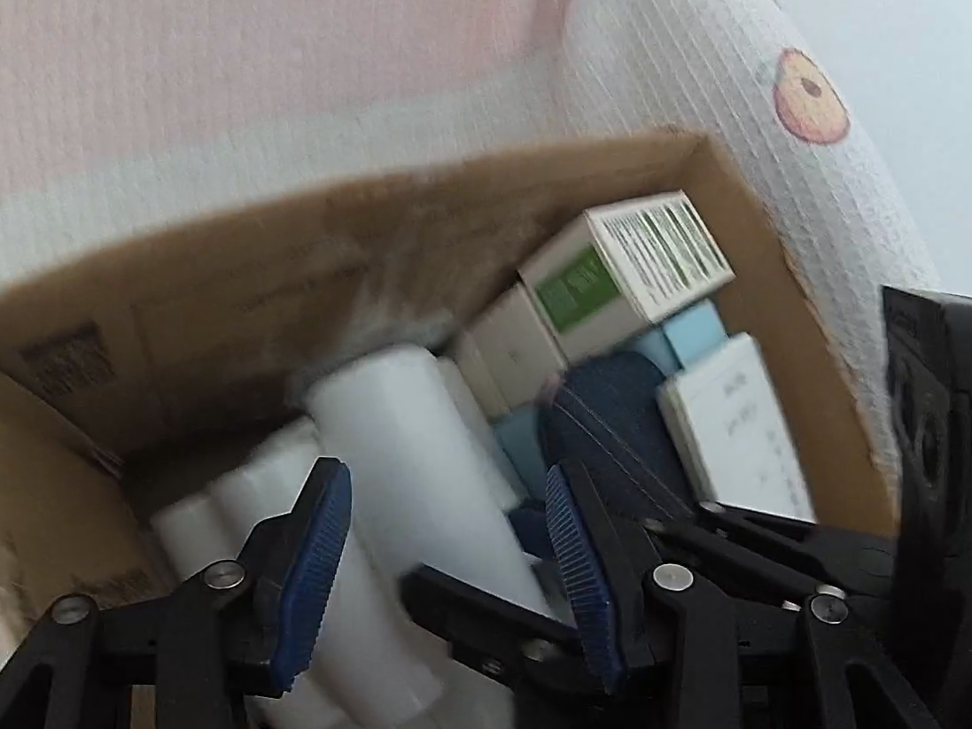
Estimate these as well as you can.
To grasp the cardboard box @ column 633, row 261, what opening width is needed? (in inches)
roughly 1.7 inches
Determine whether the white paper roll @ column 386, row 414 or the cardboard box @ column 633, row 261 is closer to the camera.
the white paper roll
